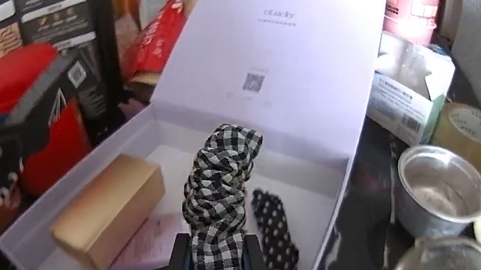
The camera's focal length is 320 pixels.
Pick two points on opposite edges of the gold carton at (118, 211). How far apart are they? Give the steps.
True size ≈ 5.7 cm
Endpoints: (85, 186), (139, 228)
Apparent size = √((139 - 85)² + (228 - 186)²) = 68 px
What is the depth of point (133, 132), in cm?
33.0
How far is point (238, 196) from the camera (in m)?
0.122
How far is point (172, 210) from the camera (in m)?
0.298
